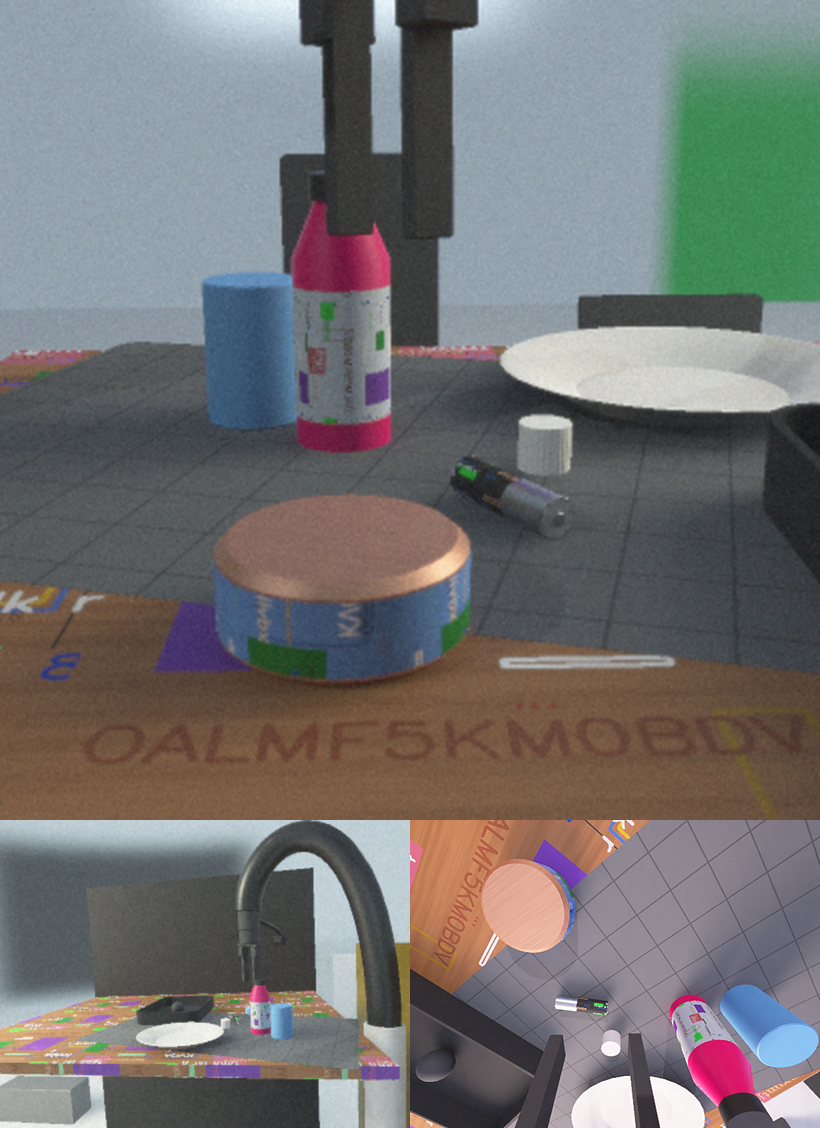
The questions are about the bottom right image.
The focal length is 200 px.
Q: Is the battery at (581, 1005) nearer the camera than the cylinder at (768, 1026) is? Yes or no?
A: no
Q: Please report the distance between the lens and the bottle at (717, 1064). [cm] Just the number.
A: 15.8
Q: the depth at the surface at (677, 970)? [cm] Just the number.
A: 23.9
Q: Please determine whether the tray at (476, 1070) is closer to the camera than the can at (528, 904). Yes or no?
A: no
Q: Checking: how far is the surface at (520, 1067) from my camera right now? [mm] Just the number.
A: 257
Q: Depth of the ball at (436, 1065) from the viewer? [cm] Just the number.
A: 26.8
